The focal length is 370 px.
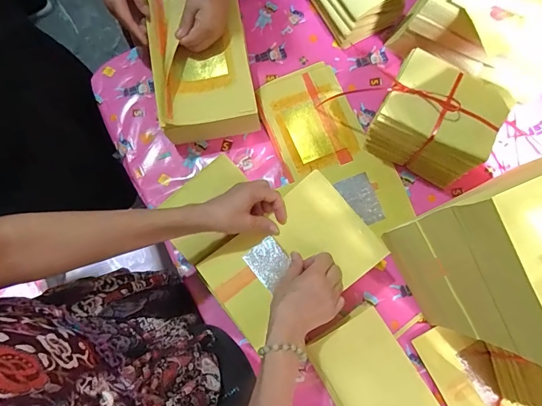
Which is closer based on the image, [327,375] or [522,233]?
[522,233]

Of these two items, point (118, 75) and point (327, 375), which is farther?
point (118, 75)

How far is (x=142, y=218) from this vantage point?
44.3 cm

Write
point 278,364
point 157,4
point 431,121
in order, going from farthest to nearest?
point 157,4 → point 431,121 → point 278,364

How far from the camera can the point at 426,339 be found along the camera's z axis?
577 millimetres

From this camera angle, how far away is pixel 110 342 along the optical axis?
1.129 feet

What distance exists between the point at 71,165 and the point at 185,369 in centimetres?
42.5

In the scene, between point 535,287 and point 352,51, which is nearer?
point 535,287

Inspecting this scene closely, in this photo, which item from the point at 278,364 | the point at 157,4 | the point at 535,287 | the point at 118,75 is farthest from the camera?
the point at 118,75

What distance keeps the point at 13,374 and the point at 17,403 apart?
16mm

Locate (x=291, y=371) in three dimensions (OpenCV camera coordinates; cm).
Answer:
(2.3, 19.1, 41.6)

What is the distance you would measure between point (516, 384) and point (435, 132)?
0.368 m

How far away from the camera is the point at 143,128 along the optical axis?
678 millimetres

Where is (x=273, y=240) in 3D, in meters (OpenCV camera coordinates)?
(0.004, 0.057, 0.554)

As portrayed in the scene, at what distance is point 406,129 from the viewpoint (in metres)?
0.542

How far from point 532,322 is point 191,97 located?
534mm

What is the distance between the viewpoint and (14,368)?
0.708 feet

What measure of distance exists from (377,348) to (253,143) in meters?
0.391

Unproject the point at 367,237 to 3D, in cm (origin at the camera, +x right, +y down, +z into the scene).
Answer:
(13.9, 5.0, 53.0)

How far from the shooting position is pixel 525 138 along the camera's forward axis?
64.1 centimetres

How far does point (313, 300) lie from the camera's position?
1.533ft

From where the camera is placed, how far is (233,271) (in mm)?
542

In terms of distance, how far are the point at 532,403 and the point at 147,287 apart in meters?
0.544
